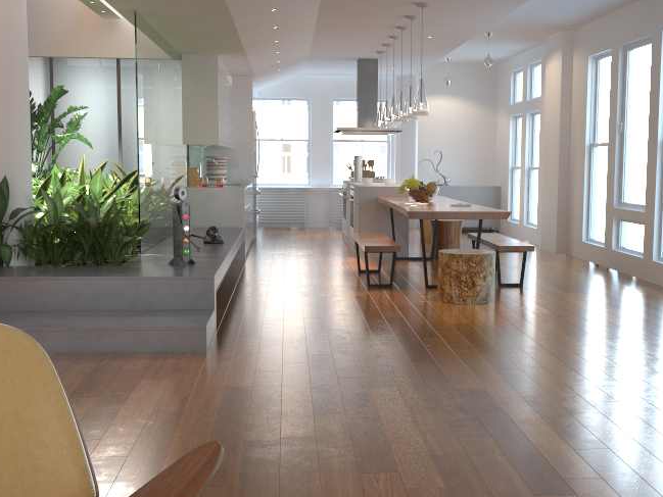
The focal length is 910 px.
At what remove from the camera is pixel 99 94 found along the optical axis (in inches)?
420

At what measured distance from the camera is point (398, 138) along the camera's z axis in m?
15.2

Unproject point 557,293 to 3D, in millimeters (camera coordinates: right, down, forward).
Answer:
(1944, 387, 7710)

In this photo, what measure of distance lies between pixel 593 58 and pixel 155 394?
7.56 metres

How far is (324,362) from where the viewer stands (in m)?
5.05

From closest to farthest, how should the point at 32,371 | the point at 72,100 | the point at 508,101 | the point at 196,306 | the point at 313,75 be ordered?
1. the point at 32,371
2. the point at 196,306
3. the point at 72,100
4. the point at 508,101
5. the point at 313,75

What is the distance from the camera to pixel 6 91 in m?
6.37

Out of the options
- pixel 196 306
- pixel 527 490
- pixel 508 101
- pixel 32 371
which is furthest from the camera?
pixel 508 101

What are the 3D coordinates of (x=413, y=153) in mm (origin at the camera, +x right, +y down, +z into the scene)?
(1380, -1600, 15237)

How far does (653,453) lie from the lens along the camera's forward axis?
3.45m

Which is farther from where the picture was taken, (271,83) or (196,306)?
(271,83)

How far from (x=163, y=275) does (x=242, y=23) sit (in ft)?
9.42

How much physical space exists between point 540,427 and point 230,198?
6811mm

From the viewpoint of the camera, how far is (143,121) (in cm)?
744

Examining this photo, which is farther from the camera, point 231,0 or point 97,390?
point 231,0

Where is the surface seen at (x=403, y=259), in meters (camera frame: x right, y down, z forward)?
(0.82, 0.13, 10.29)

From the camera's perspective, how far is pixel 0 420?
2103mm

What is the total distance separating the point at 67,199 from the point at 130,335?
75.3 inches

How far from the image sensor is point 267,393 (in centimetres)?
439

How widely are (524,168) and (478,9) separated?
5.01 metres

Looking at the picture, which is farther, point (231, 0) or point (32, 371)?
point (231, 0)

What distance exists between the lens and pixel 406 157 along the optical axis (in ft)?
50.0

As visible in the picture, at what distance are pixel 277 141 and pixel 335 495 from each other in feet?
41.2
